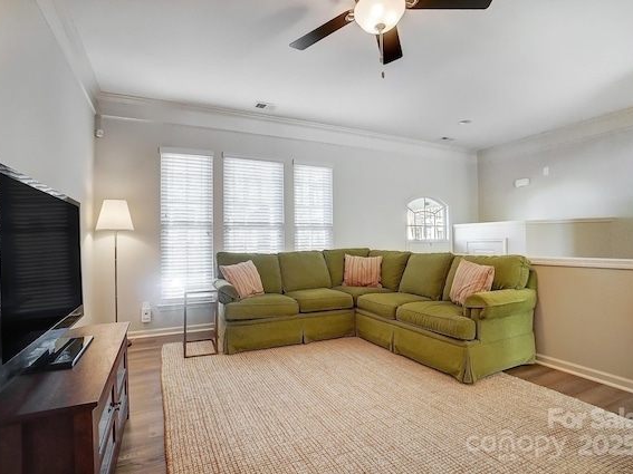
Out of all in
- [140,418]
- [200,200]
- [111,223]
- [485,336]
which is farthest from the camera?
[200,200]

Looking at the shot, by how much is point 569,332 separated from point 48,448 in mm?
3531

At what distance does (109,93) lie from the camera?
370 cm

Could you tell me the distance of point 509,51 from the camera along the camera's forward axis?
3.05m

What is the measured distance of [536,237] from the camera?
4.88 meters

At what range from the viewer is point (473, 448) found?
1809mm

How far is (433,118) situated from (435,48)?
6.35 ft

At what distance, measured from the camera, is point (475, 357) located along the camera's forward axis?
2.62 metres

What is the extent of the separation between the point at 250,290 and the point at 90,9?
2.70 metres

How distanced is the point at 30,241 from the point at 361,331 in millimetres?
3109

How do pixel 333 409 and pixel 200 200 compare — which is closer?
pixel 333 409

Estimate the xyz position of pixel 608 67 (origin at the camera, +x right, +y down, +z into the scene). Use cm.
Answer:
(287, -167, 337)

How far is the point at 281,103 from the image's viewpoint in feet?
13.5

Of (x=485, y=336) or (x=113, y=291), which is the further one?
(x=113, y=291)

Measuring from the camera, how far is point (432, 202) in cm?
619

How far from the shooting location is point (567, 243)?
475 centimetres

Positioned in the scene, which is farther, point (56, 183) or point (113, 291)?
point (113, 291)

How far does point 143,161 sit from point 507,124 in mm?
5080

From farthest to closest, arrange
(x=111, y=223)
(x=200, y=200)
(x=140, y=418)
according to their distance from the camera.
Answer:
1. (x=200, y=200)
2. (x=111, y=223)
3. (x=140, y=418)

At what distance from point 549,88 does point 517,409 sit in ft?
11.4

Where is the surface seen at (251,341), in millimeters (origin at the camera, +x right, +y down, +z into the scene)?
(-652, 1050, 3318)

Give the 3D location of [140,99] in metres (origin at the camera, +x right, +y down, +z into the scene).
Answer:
(-2.09, -1.62, 3.88)

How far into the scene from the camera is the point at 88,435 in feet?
3.62
